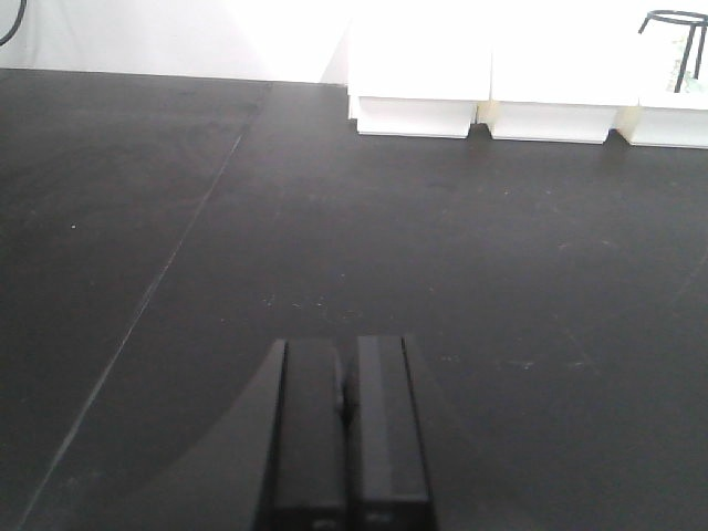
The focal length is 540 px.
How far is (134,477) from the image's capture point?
0.865 feet

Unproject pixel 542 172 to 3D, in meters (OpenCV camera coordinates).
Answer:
(0.205, -0.071, 0.568)

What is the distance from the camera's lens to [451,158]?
1.940ft

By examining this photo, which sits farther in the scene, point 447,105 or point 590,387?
point 447,105

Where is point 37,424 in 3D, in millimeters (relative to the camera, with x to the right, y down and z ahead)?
(-160, 96, 289)

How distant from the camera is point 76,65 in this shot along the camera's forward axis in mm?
835

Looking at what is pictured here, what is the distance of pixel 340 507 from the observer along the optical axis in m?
0.07

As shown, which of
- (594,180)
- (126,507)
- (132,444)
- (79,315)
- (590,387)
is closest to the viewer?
(126,507)

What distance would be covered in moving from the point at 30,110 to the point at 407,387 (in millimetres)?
737

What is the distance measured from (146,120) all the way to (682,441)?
0.61 m

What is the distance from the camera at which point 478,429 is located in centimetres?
28.9

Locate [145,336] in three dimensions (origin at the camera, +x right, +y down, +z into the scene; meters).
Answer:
(-0.124, 0.060, 0.346)

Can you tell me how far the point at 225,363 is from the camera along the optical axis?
32.8 centimetres

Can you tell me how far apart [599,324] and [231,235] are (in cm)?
28.0

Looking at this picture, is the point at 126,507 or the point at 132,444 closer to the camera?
the point at 126,507

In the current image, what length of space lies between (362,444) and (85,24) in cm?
88.9

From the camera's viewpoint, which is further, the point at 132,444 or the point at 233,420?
the point at 132,444

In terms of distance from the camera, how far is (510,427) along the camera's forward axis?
29.3 cm

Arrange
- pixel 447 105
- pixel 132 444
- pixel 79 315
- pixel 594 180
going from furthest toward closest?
1. pixel 447 105
2. pixel 594 180
3. pixel 79 315
4. pixel 132 444

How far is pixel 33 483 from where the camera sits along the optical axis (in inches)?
10.23

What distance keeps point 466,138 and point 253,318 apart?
1.256ft

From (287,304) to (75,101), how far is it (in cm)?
51.0

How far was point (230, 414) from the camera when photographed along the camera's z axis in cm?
9.0
